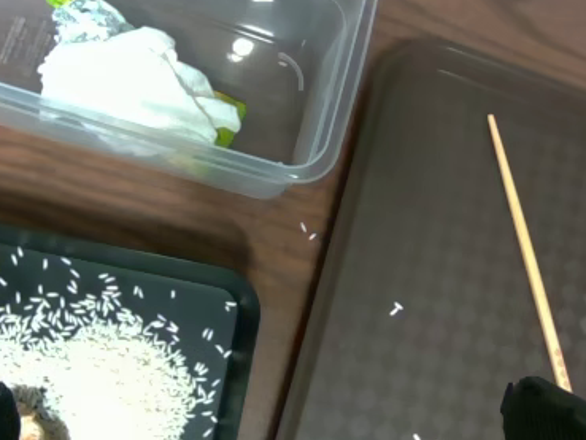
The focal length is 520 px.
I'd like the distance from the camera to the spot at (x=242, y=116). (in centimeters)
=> 34 centimeters.
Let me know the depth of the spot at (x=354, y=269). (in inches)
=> 14 inches.
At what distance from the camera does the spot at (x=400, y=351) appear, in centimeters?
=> 34 centimeters.
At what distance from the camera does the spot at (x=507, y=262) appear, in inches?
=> 15 inches.
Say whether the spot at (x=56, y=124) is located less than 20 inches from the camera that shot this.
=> Yes.
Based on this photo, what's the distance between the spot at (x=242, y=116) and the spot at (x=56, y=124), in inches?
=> 5 inches.
